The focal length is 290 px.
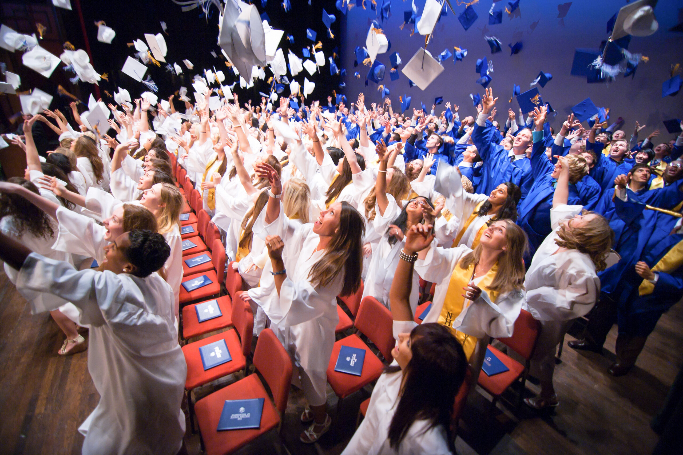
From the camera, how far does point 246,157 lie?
14.3 ft

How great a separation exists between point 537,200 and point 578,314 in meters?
1.88

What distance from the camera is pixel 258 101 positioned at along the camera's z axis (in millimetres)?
14219

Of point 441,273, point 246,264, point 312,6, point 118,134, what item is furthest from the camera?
point 312,6

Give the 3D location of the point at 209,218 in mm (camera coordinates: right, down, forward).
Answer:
(-1798, -127, 3957)

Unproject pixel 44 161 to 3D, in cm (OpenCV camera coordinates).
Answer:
(-343, -76, 335)

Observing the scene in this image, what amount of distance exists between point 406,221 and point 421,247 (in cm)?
86

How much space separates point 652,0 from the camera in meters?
3.11

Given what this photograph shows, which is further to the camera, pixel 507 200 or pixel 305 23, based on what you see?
pixel 305 23

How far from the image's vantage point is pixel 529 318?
2.19 meters

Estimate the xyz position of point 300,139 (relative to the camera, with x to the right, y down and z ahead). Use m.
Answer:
(-0.55, -1.19, 3.90)

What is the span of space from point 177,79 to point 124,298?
1314 cm

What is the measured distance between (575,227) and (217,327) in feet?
9.70

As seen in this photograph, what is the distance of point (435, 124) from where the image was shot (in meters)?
7.18

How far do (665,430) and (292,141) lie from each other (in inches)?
153

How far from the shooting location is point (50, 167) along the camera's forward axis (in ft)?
9.96

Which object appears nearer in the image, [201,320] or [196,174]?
[201,320]

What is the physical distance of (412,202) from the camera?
6.89ft

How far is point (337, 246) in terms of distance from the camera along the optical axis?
1.90 metres

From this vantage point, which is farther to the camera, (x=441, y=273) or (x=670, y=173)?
(x=670, y=173)

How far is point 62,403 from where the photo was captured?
2291mm

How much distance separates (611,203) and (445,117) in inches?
263

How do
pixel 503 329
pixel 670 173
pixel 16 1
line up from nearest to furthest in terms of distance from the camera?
pixel 503 329 < pixel 670 173 < pixel 16 1
